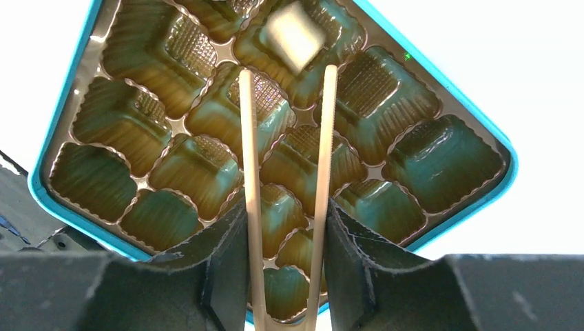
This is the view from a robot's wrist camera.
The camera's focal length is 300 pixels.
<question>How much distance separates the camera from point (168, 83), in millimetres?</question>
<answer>about 155 mm</answer>
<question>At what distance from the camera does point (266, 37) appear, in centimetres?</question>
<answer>about 13.7 cm</answer>
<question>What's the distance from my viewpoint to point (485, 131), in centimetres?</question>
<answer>about 12.4 cm</answer>
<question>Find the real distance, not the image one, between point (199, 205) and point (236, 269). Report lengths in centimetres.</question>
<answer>about 9.3 cm</answer>
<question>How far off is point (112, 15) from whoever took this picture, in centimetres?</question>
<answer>about 11.6 cm</answer>
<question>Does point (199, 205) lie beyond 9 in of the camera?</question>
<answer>no</answer>
